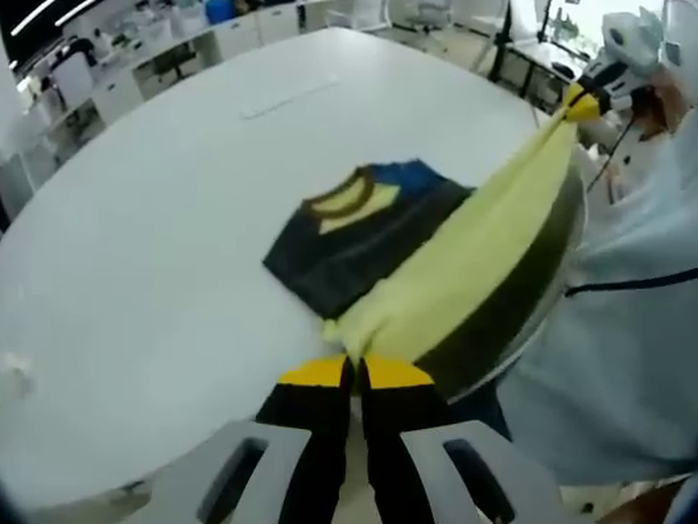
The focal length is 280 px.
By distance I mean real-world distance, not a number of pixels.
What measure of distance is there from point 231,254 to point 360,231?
0.207 meters

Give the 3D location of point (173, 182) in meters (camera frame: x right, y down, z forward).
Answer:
(-0.385, -0.165, 0.508)

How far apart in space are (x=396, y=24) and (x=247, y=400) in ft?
14.411

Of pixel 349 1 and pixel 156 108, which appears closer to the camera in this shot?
pixel 156 108

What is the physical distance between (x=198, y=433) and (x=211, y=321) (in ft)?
0.544

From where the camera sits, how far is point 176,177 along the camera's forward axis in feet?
1.699

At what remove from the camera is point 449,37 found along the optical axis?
308.2 cm

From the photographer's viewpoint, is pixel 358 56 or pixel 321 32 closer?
pixel 358 56

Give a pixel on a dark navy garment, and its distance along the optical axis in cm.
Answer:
[360, 238], 41.8 cm

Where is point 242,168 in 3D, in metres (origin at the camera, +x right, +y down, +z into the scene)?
(-0.217, -0.186, 0.514)

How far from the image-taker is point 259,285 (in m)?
0.389

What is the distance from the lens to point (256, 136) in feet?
1.860

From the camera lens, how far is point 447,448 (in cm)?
6.1

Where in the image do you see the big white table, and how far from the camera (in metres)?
(156, 231), 0.446 metres

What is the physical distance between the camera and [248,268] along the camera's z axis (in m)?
0.403

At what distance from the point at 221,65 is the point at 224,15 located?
59.46 inches

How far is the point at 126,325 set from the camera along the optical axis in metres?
0.353

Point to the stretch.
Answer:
(488,240)

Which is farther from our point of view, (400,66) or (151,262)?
(400,66)

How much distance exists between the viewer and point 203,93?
2.393 feet
